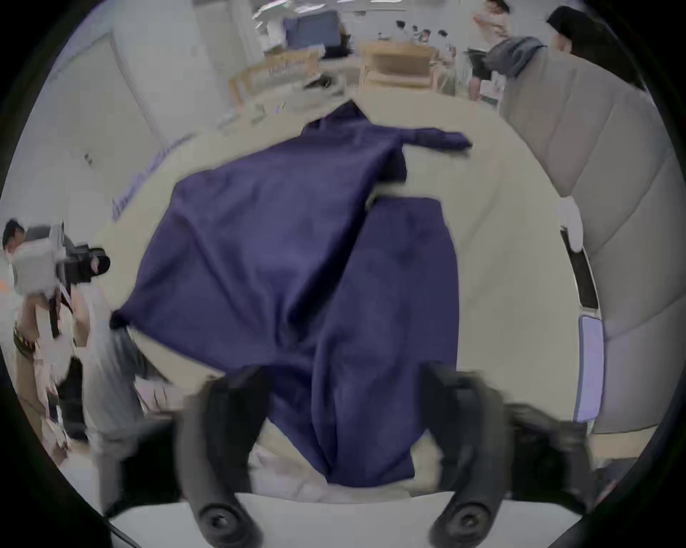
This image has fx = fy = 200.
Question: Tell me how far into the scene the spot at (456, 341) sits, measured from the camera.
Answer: Somewhere near 7.3 inches.

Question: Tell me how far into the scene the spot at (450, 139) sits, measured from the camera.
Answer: Somewhere near 12.9 inches.

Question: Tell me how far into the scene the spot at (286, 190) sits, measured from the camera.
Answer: Somewhere near 11.9 inches.

